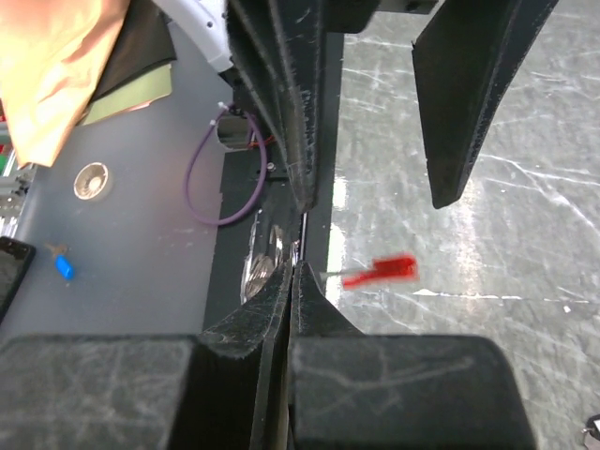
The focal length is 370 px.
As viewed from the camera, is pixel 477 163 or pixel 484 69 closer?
pixel 484 69

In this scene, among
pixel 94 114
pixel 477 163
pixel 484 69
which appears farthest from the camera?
pixel 94 114

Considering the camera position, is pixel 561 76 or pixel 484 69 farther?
pixel 561 76

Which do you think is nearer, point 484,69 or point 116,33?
point 484,69

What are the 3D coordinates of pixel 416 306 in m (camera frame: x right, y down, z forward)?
(0.123, 0.093, 0.413)

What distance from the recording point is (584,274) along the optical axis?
38.1 centimetres

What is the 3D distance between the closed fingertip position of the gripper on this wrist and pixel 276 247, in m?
0.33

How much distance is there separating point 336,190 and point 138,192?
311 millimetres

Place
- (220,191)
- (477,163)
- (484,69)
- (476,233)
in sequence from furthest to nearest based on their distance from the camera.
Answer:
(220,191), (477,163), (476,233), (484,69)

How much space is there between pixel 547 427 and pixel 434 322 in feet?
0.45

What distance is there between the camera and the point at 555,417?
1.140 feet

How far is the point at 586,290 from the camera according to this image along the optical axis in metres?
0.38

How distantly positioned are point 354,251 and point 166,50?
0.50 m

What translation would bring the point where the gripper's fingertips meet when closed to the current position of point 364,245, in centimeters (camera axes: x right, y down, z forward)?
(7.6, 0.9, 30.4)

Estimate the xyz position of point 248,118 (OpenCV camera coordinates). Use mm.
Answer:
(-82, -148, 520)

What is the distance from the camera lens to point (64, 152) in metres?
0.64

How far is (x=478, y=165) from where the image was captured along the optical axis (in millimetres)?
448

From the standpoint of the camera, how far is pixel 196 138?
1.884ft

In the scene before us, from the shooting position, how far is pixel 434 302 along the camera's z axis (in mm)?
410

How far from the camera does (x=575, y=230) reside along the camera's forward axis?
0.40 m

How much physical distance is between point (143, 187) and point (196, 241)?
13.9 cm

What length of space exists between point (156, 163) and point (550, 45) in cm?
58.2

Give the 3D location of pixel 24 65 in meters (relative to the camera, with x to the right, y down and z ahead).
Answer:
(-0.501, -0.281, 0.648)

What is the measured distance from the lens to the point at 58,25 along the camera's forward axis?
66.4 cm

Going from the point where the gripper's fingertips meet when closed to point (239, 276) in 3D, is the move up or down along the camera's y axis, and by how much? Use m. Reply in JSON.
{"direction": "down", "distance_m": 0.050}

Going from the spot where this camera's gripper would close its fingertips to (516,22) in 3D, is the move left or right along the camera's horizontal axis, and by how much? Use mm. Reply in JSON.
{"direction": "right", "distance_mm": 70}

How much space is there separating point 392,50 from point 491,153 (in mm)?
217
